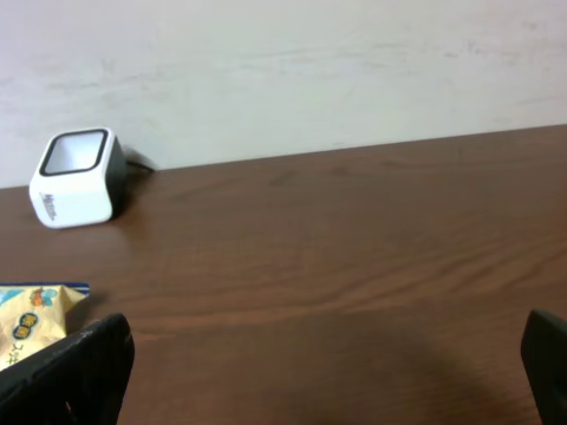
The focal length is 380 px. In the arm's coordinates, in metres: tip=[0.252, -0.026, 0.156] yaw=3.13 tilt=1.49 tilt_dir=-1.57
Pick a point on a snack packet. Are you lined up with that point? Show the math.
Snack packet: pixel (7, 322)
Going straight down, the gripper lands: below the image
Offset right in the image ≈ -0.245 m
Offset up in the image ≈ 0.135 m
Image right, in the arm's axes = (cos(yaw), sin(yaw)) = (cos(3.13), sin(3.13)) = (-1.000, 0.012)
Image up, in the arm's axes = (-sin(yaw), cos(yaw)) = (-0.012, -1.000)
Move = offset right × image right + offset up × image up = -0.245 × (-1.000, 0.012) + 0.135 × (-0.012, -1.000) = (0.243, -0.138) m
Target = tip + move = (0.252, -0.026) + (0.243, -0.138) = (0.495, -0.164) m
Length of the move = √(0.243² + (-0.138)²) = 0.279 m
Lined up (within 0.02 m)? 0.279 ≥ 0.02, so no
